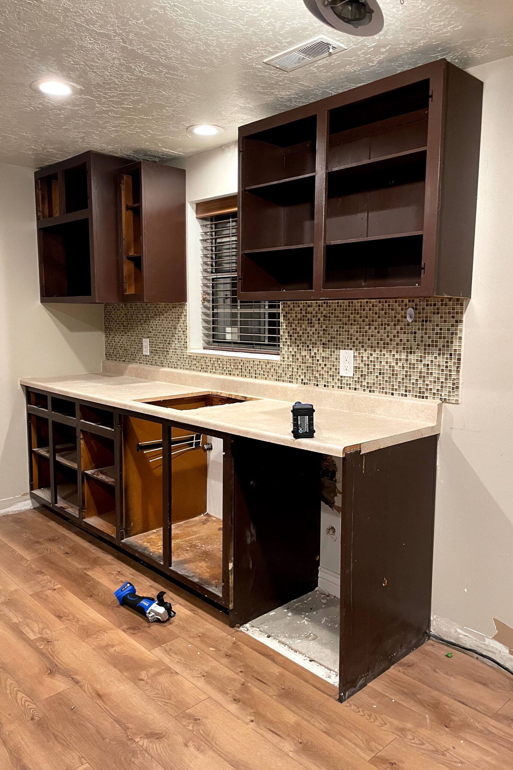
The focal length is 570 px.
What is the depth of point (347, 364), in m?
2.771
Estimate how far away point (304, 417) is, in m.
2.111
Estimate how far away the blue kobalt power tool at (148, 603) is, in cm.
261.7
